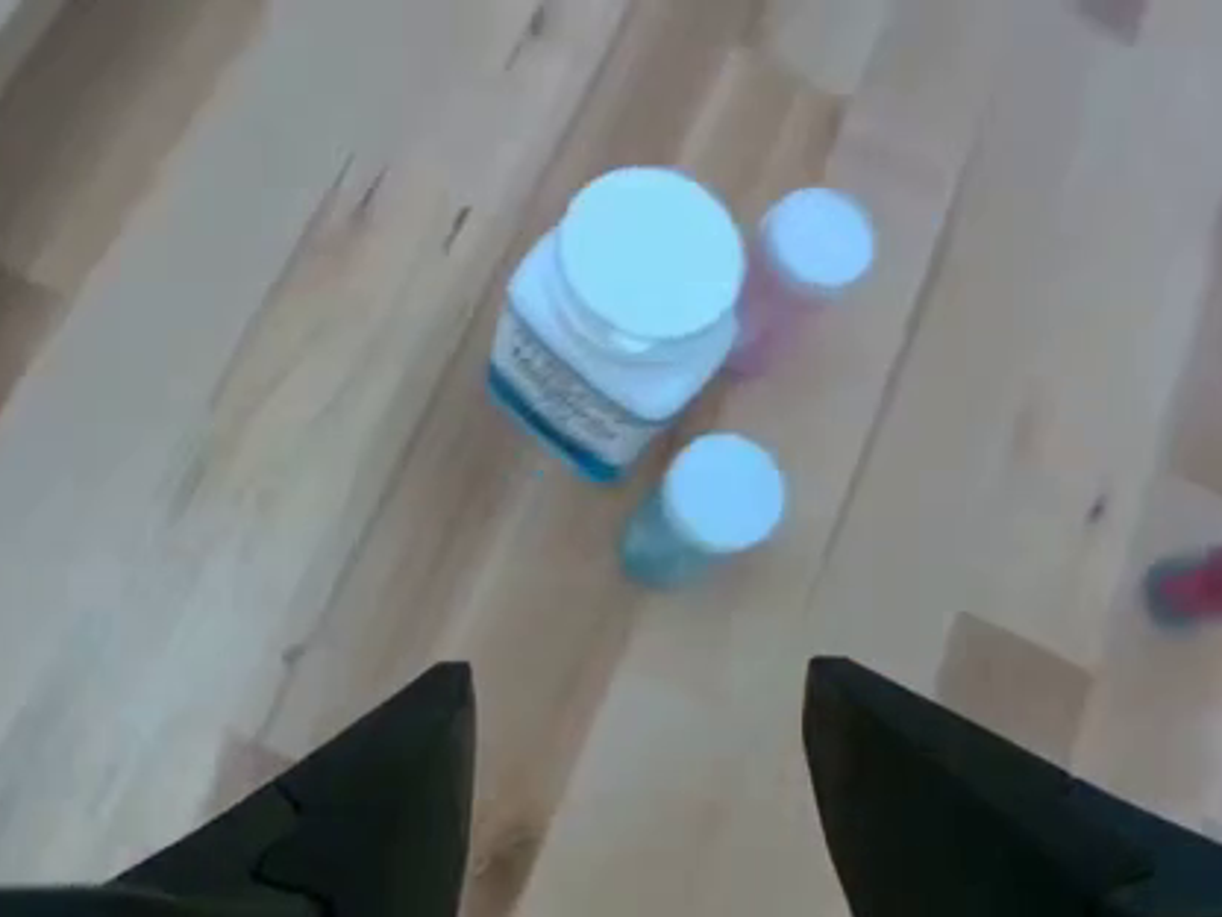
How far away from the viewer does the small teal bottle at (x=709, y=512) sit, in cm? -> 20.7
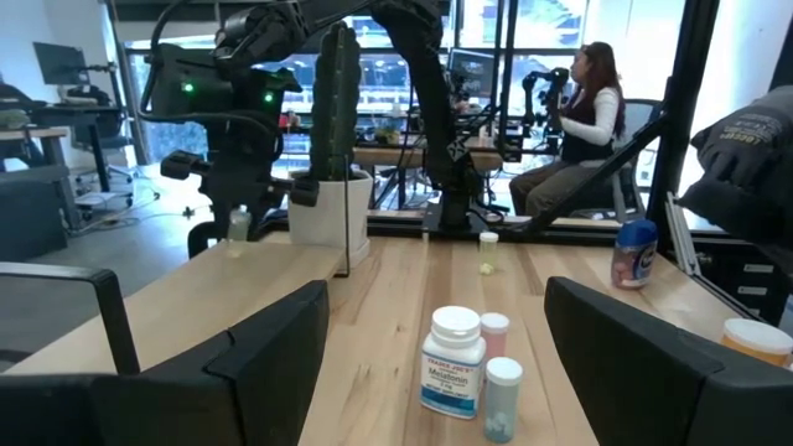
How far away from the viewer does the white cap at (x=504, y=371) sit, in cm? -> 29.6
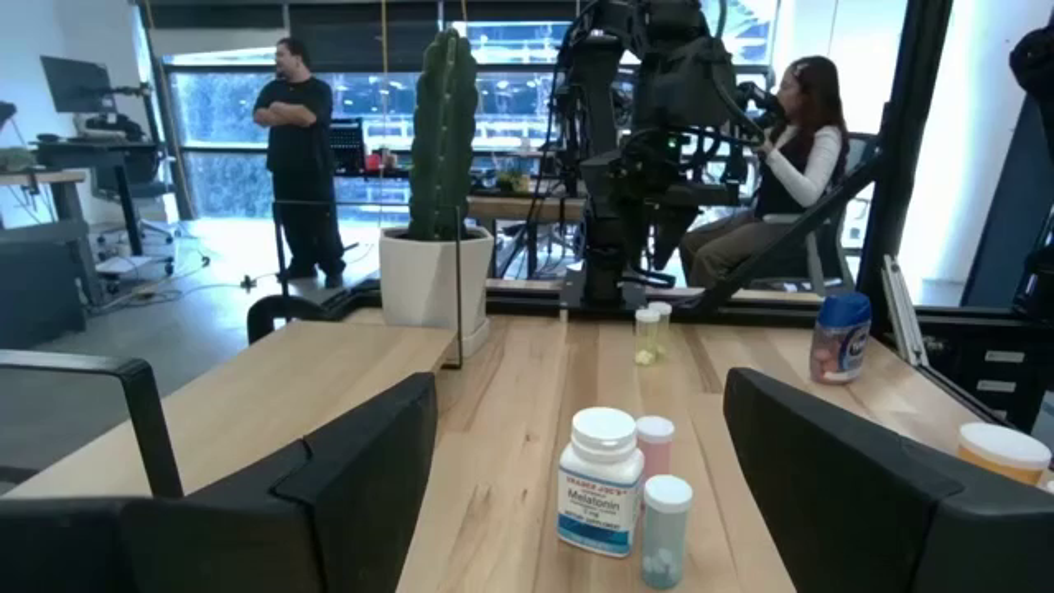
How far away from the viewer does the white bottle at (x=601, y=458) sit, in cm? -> 31.2
